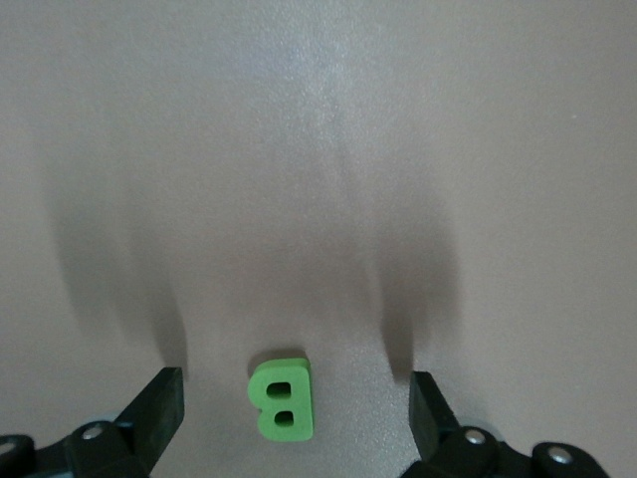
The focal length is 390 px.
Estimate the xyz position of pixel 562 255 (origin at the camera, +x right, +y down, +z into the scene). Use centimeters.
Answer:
(9.5, 0.5, 15.2)

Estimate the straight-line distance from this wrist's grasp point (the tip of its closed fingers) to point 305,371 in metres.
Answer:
0.017

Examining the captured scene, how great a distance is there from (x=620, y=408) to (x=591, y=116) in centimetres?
12.0

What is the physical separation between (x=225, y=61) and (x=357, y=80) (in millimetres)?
50

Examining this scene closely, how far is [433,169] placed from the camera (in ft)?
0.486

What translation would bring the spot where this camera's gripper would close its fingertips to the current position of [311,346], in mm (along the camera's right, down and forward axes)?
(6, -20, -7)

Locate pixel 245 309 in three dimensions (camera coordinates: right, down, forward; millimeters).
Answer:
(-31, 27, 156)

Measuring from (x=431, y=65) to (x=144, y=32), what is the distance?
0.108 meters

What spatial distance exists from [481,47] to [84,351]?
19.8cm

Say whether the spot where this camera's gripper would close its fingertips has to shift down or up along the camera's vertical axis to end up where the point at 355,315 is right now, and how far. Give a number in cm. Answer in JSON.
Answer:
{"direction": "up", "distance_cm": 3.3}

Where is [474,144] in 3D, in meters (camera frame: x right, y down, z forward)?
(0.058, -0.038, 0.147)

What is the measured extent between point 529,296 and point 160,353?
152mm

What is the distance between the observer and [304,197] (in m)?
0.150

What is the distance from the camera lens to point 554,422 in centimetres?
16.0

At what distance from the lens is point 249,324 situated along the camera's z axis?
6.17 inches

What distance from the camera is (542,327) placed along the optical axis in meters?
0.155

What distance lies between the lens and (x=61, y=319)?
0.157m

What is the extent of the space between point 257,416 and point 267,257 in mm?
68

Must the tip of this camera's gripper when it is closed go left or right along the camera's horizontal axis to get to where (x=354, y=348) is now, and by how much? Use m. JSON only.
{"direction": "right", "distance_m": 0.024}

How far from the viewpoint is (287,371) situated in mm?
152

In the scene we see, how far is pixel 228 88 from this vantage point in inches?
5.73

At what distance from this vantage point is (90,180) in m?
0.150
